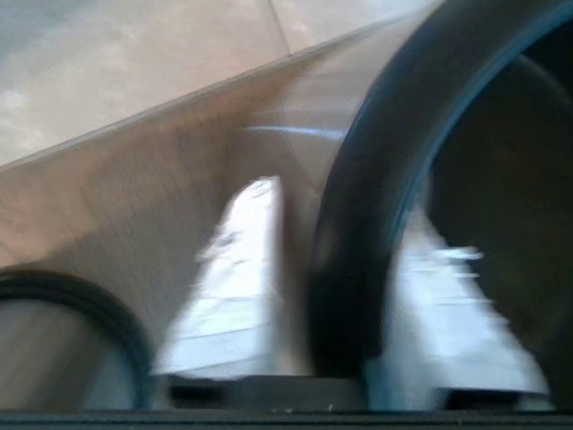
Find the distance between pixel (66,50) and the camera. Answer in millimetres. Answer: Approx. 334 mm
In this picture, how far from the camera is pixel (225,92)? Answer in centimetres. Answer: Approx. 37.6 cm
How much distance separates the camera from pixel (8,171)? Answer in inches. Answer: Approx. 13.2 in
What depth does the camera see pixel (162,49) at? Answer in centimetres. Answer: Approx. 35.5 cm
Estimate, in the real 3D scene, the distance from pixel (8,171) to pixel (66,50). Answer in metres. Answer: Approx. 0.116 m
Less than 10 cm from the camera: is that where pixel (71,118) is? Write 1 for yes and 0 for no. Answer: 0
